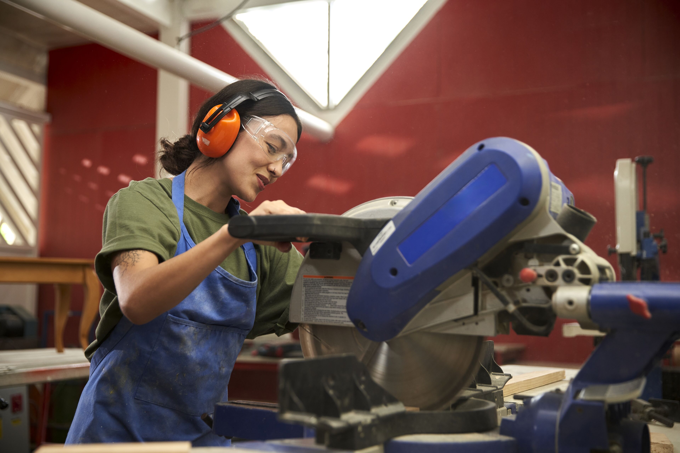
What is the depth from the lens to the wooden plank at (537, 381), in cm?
170.7
